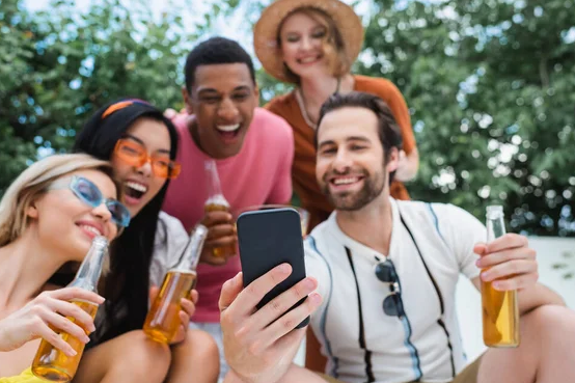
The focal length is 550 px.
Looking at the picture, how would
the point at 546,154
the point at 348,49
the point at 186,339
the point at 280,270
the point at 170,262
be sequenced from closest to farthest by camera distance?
the point at 280,270
the point at 186,339
the point at 170,262
the point at 348,49
the point at 546,154

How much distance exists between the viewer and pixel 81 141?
2.50m

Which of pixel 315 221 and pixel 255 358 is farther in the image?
pixel 315 221

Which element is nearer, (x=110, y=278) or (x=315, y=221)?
(x=110, y=278)

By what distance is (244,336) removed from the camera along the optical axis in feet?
4.60

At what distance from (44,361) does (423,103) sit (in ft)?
14.9

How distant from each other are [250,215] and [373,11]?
5228 mm

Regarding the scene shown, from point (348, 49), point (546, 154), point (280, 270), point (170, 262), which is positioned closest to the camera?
point (280, 270)

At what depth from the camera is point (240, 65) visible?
8.95 ft

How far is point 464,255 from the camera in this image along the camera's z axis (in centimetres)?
228

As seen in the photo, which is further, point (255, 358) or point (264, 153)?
point (264, 153)

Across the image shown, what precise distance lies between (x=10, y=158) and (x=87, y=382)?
304cm

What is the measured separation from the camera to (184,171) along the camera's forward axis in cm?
283

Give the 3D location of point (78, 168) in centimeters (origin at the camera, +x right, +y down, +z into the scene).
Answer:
(-81, -9, 213)

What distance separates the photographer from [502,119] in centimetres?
535

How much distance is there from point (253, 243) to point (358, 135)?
1.20m

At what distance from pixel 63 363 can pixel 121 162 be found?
3.28 feet

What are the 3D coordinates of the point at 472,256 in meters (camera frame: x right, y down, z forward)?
(0.76, 0.27, 2.24)

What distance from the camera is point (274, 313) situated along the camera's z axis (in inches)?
54.1

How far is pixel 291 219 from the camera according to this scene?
4.46 feet

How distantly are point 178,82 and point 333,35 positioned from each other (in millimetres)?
2458

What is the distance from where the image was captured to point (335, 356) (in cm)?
232

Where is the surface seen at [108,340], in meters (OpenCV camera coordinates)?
(-0.69, 0.58, 2.14)
